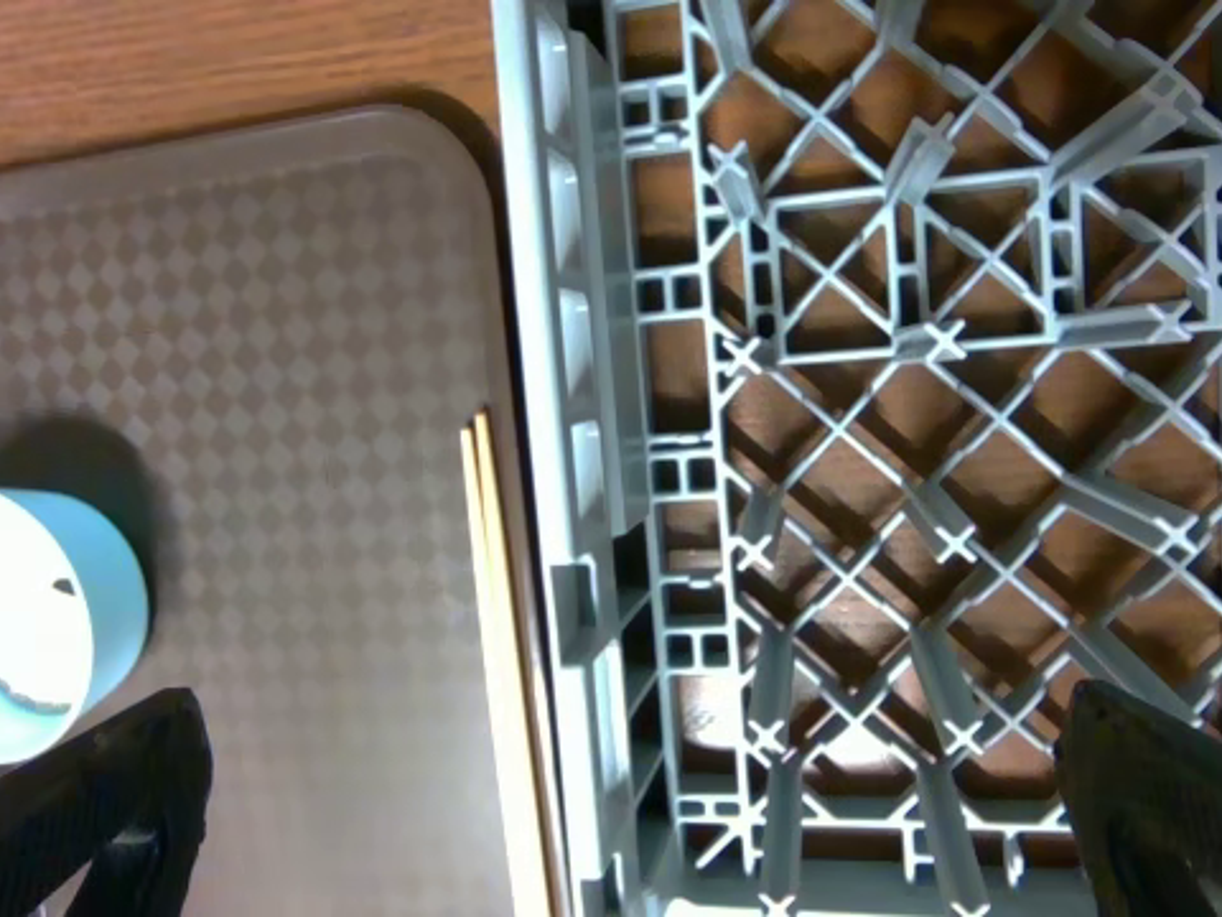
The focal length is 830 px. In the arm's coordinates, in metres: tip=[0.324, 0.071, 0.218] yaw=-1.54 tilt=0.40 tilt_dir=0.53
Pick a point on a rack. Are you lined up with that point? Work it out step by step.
Rack: at (981, 383)
Going straight down, the gripper lands at: (756, 508)
Gap right in the picture: about 0.076 m
Gap up in the picture: about 0.045 m
Picture right, in the arm's axes = (cos(yaw), sin(yaw)) = (cos(-1.54), sin(-1.54)) = (0.031, -1.000)
Picture up, in the arm's axes = (-sin(yaw), cos(yaw)) = (1.000, 0.031)
Move = gap right * picture right + gap up * picture up = 0.076 * (0.031, -1.000) + 0.045 * (1.000, 0.031) = (0.047, -0.075) m
Goal = tip + move = (0.324, 0.071) + (0.047, -0.075) = (0.371, -0.004) m
Length of the move = sqrt(0.047^2 + (-0.075)^2) = 0.089 m
Lined up (within 0.02 m)? 0.089 >= 0.02, so no
